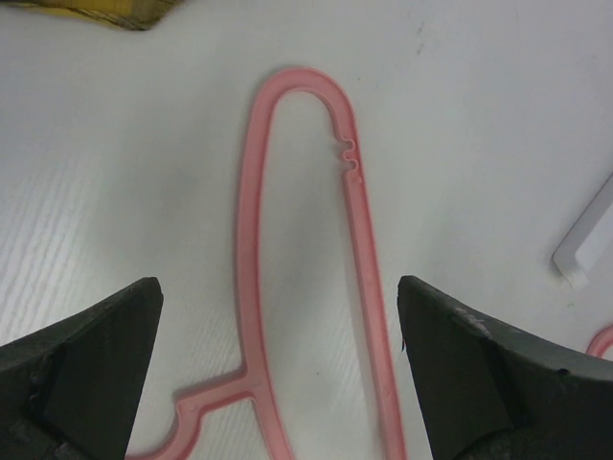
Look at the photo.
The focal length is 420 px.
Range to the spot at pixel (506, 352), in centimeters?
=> 8.1 centimeters or so.
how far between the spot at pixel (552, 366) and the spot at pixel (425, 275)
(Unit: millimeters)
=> Approximately 287 millimeters.
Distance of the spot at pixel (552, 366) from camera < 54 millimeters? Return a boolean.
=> false
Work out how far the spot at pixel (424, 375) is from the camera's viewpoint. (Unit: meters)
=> 0.123 meters or so.
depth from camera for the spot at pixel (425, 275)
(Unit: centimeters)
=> It's roughly 35.2 centimeters from the lens.
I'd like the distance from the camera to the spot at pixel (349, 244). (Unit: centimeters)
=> It's about 32.0 centimeters away.
